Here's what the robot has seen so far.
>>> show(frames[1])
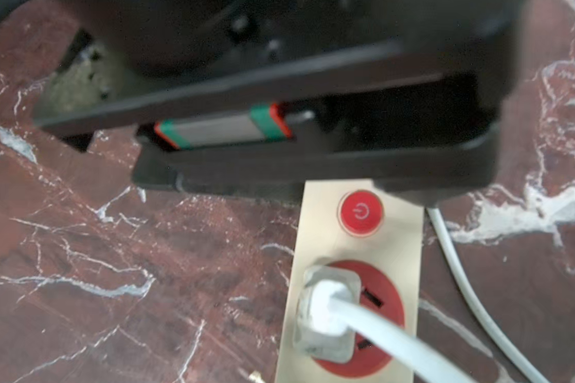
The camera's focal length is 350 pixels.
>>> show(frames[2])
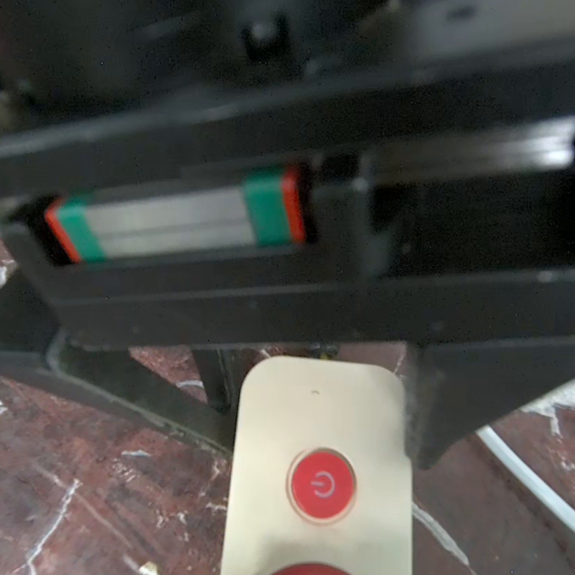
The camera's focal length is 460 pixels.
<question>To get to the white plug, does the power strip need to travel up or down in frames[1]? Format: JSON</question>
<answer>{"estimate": "down"}</answer>
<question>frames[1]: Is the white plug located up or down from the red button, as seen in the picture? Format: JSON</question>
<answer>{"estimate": "down"}</answer>
